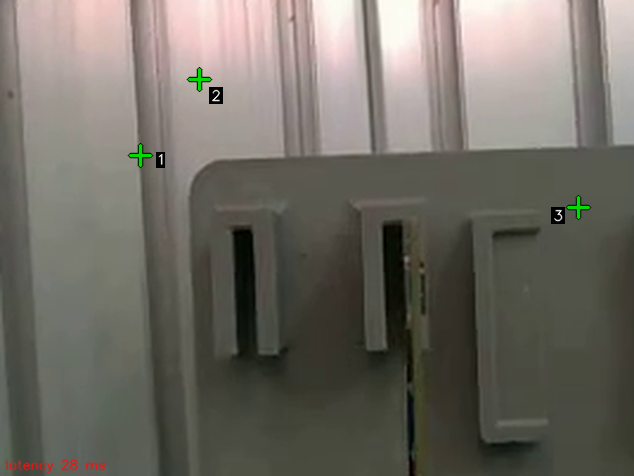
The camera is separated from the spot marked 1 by 26 centimeters.
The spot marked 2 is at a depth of 26 centimeters.
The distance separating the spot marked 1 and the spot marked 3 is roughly 12 centimeters.
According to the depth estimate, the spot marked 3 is 24 centimeters from the camera.
